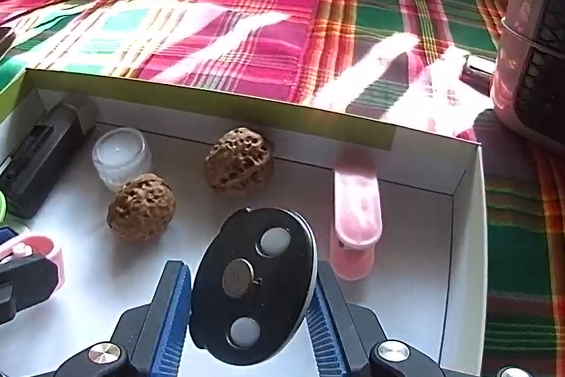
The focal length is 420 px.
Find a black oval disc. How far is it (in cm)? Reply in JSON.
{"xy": [253, 294], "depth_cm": 10.3}
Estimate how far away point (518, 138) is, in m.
0.200
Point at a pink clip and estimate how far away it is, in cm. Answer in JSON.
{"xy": [355, 219], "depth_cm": 14.6}
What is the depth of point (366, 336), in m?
0.084
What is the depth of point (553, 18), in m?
0.142
